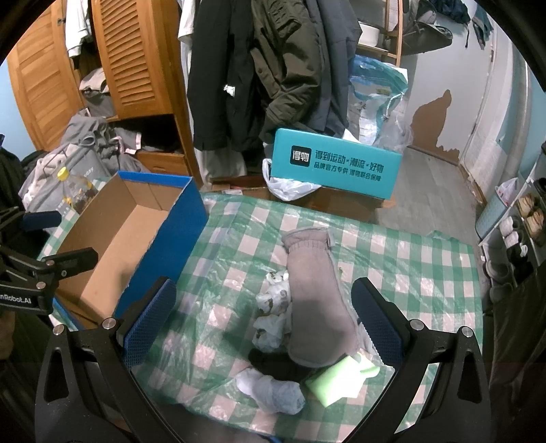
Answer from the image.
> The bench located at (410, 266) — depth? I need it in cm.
32.6 centimeters
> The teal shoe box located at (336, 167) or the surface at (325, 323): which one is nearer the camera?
The surface at (325, 323)
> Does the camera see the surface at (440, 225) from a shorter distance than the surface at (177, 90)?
No
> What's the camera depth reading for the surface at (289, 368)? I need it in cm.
21.9 centimeters
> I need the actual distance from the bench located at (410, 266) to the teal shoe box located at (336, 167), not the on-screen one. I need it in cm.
29.9 centimeters
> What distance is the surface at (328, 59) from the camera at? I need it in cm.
38.4 centimeters
